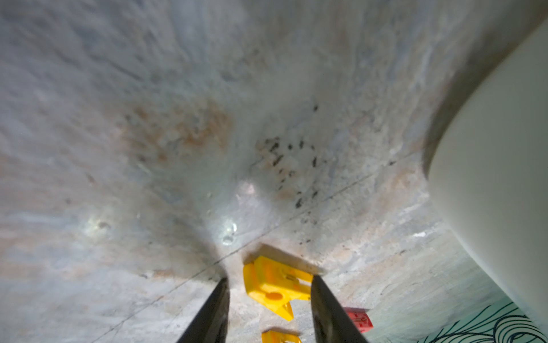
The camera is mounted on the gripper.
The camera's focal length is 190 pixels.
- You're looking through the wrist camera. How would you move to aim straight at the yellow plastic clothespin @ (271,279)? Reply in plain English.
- Centering the claw on the yellow plastic clothespin @ (271,279) means moving it 0.000 metres to the right and 0.012 metres up.
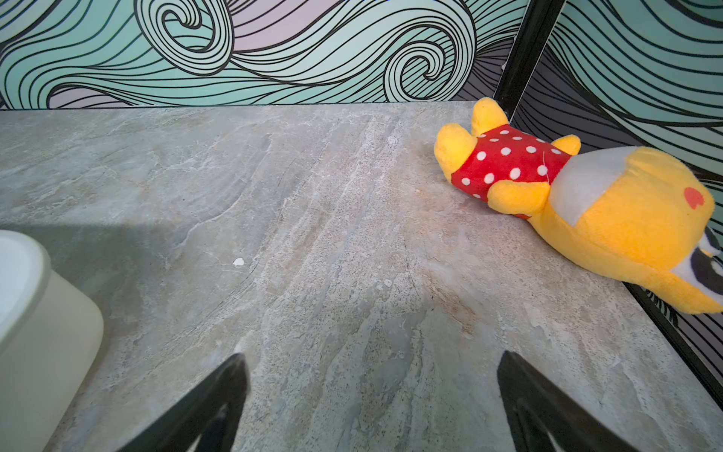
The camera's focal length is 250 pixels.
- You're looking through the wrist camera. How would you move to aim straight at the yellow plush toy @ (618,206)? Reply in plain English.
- Centering the claw on the yellow plush toy means moving it 0.163 metres to the right and 0.023 metres up.
